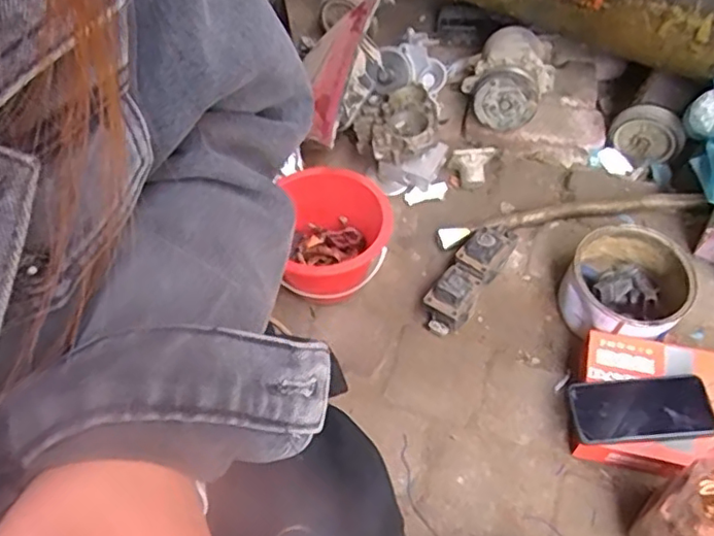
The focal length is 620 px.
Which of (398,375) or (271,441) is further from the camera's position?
(398,375)

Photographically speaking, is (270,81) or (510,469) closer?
(270,81)

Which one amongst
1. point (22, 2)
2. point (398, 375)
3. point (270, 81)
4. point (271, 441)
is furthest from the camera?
point (398, 375)

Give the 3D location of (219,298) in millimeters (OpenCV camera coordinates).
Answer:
(-62, 14, 281)

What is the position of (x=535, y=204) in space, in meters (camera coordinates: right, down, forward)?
(0.270, -0.096, 0.947)

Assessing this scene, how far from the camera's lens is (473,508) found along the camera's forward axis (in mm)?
731

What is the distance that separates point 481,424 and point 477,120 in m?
0.485

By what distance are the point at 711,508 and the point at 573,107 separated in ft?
2.235

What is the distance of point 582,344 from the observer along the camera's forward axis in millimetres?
832

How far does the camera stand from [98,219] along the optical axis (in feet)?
0.781

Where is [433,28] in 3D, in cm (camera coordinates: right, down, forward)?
(14.2, -44.7, 116.5)

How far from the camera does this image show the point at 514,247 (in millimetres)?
927

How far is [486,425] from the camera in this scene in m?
0.792

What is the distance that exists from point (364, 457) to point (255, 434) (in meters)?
0.152

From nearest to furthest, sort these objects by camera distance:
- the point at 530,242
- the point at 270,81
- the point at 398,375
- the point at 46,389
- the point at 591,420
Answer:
the point at 46,389 < the point at 270,81 < the point at 591,420 < the point at 398,375 < the point at 530,242

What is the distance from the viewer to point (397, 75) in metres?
1.003

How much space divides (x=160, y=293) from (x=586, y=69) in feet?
3.307

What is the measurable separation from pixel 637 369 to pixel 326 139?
50.5cm

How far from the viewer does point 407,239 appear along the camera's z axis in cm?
94.4

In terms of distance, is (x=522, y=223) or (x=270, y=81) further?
(x=522, y=223)

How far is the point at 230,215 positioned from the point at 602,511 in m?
0.623

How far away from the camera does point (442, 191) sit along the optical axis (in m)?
0.984

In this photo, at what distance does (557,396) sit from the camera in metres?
0.800
